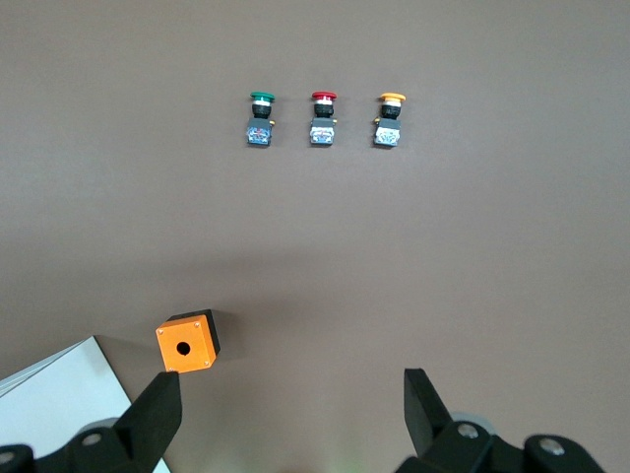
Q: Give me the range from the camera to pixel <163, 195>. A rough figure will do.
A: Maybe 25 inches.
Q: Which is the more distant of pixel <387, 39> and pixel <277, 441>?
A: Pixel <277, 441> is deeper.
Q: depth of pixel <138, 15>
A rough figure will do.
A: 23 inches or so.
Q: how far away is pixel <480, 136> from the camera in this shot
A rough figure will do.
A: Estimated at 24 inches.
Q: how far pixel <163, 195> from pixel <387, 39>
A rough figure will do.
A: roughly 17 inches
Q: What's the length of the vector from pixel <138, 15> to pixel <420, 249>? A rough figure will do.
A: Around 23 inches, point to point.
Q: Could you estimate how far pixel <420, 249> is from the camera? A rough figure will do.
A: Approximately 25 inches.
